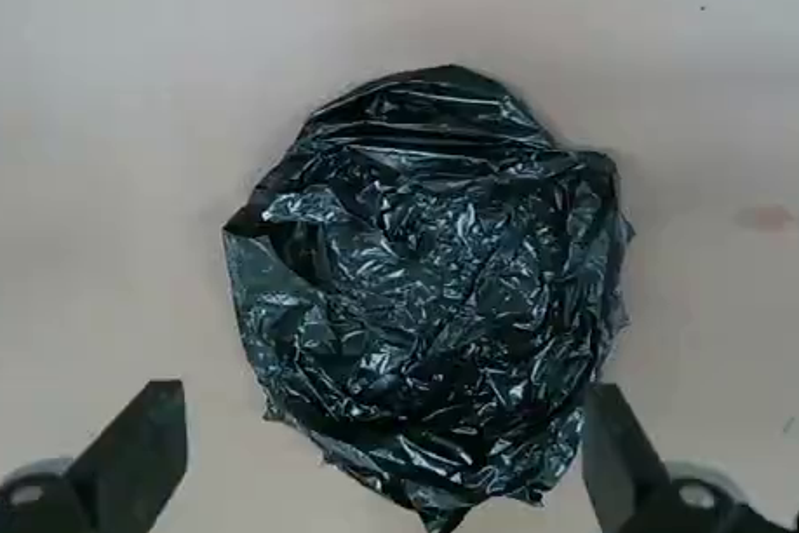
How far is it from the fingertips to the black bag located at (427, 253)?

around 41.8cm

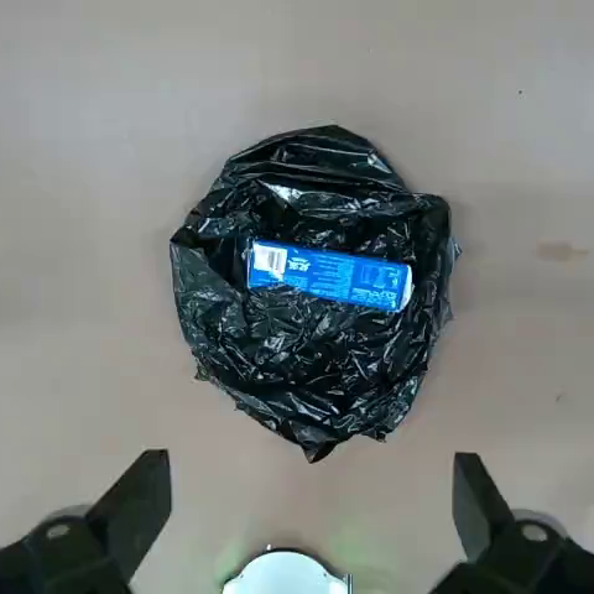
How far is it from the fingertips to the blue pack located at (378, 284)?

around 39.3cm

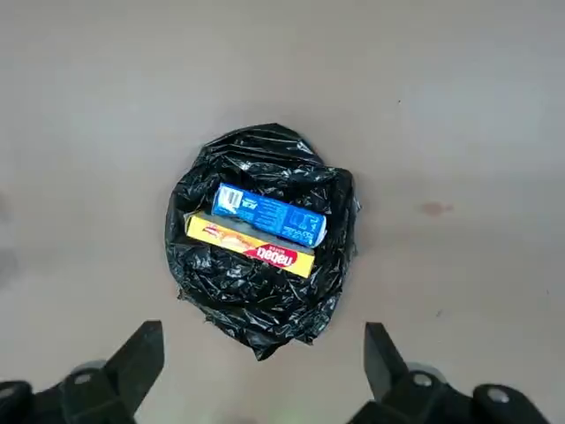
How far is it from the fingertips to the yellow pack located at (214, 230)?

around 37.6cm

